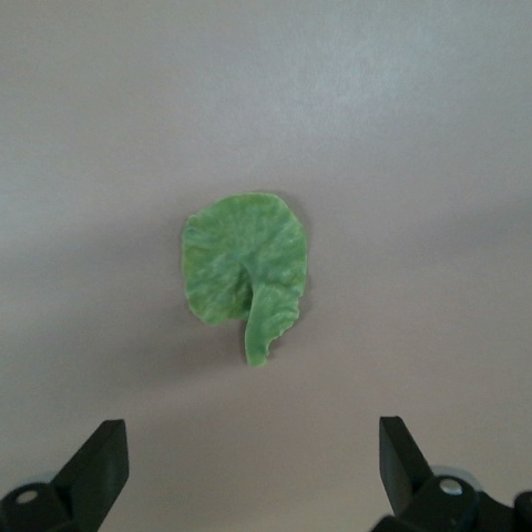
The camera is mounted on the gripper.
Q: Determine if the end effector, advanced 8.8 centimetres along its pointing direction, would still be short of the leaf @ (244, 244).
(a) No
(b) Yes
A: b
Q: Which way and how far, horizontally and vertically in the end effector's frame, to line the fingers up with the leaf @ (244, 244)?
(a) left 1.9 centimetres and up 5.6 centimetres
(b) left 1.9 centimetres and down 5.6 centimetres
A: a
